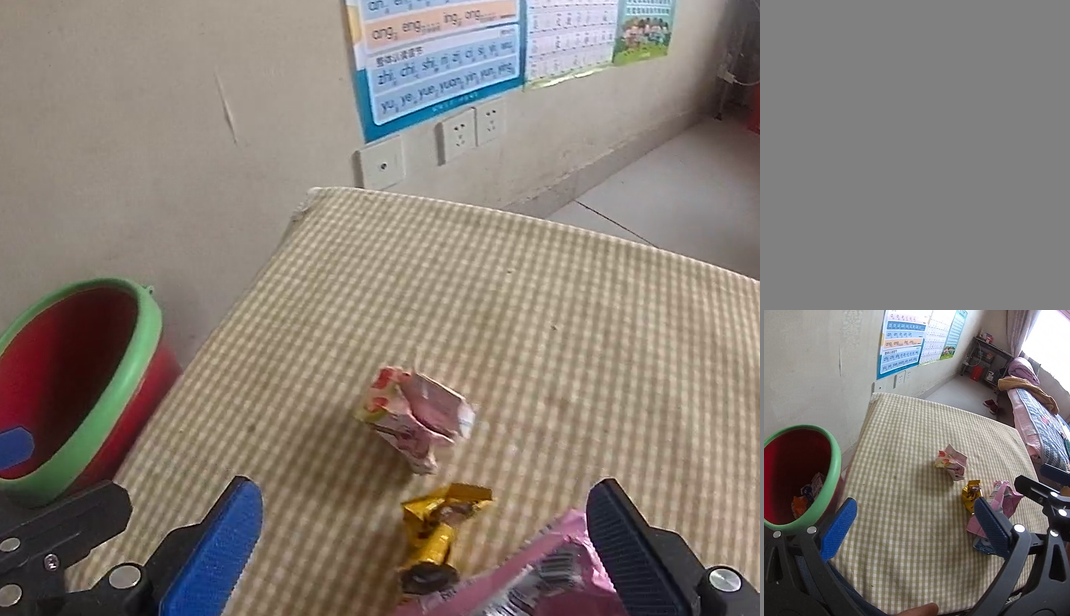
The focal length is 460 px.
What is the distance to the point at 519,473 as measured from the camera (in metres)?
0.253

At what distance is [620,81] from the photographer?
1.032 meters

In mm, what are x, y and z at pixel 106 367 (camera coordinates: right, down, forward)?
(-338, 63, 488)

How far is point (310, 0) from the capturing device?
19.61 inches

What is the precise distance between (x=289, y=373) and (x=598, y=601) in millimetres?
251

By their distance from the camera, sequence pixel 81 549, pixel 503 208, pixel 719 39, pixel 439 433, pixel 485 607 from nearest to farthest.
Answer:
pixel 81 549
pixel 485 607
pixel 439 433
pixel 503 208
pixel 719 39

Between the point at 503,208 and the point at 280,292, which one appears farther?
the point at 503,208

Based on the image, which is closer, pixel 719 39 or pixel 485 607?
pixel 485 607

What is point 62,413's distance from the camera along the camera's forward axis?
0.453 m

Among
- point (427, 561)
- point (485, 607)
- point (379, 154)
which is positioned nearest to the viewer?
point (485, 607)

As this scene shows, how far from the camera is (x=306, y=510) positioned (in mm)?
257

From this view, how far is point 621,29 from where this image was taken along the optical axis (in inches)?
35.66

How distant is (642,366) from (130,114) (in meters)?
0.574

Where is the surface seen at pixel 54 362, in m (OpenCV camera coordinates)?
(-0.386, 0.049, 0.439)

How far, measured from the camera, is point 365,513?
0.250m

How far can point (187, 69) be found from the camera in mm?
460

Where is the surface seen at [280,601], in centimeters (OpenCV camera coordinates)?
(-6.2, 16.6, 21.9)

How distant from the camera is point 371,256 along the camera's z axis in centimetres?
40.7

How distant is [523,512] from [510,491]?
0.052 ft

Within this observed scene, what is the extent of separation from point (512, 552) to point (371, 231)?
12.16 inches

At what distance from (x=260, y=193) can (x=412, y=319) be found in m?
0.382

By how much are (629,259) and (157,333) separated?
41.5cm

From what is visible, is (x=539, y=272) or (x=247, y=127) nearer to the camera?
(x=539, y=272)
